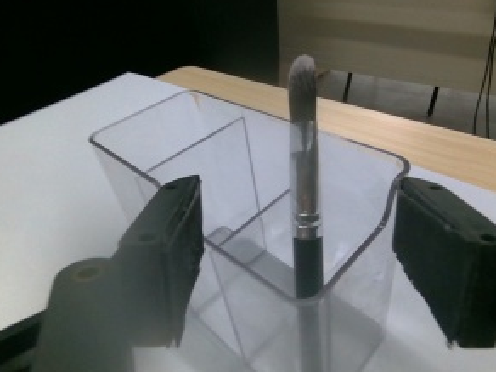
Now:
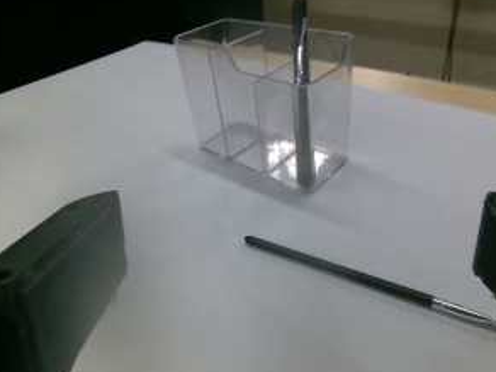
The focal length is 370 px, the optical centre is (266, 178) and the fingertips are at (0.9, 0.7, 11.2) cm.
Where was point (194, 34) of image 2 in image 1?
[127, 126]
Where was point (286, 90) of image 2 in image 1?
[281, 308]
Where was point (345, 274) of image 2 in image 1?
out of view
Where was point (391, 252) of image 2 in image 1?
out of view
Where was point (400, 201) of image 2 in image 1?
out of view
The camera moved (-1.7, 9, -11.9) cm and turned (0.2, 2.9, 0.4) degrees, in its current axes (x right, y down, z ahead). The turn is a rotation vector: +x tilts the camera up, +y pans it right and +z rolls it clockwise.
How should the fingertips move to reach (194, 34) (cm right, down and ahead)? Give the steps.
Same point in image 1: (127, 126)
Lens distortion: small
Corrected for the turn = (127, 126) rotated by (-0.2, -2.9, -0.4) degrees = (105, 127)
Disparity in y = 127 - 34 = 93 px
Pixels from centre = 127 - 178 = -51 px
Depth = (focal length · move down - pixels from centre · move ahead) / disparity = (370 · 9 - (-51) · (-11.9)) / 93 = (3330 - 606.9) / 93 = 2723.1 / 93 = 29.3 cm
Right of the camera = (x - centre x) · depth / focal length = (194 - 266) · 29.3 / 370 = -5.7 cm
Down from the camera = (y - centre y) · depth / focal length = (34 - 178) · 29.3 / 370 = -11.4 cm
From the fingertips = (right, down, depth) - fingertips = (-5.7, -11.4, 29.3) - (0.9, 0.7, 11.2) = (-6.6, -12.1, 18.1) cm
Between the fingers? no
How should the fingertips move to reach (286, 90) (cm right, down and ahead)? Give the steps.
Same point in image 1: (281, 308)
Lens distortion: small
Corrected for the turn = (281, 308) rotated by (-0.2, -2.9, -0.4) degrees = (263, 309)
Disparity in y = 309 - 90 = 219 px
Pixels from centre = 309 - 178 = 131 px
Depth = (focal length · move down - pixels from centre · move ahead) / disparity = (370 · 9 - 131 · (-11.9)) / 219 = (3330 - (-1558.9)) / 219 = 4888.9 / 219 = 22.3 cm
Right of the camera = (x - centre x) · depth / focal length = (286 - 266) · 22.3 / 370 = 1.2 cm
Down from the camera = (y - centre y) · depth / focal length = (90 - 178) · 22.3 / 370 = -5.3 cm
From the fingertips = (right, down, depth) - fingertips = (1.2, -5.3, 22.3) - (0.9, 0.7, 11.2) = (0.3, -6.0, 11.1) cm
Between the fingers? no
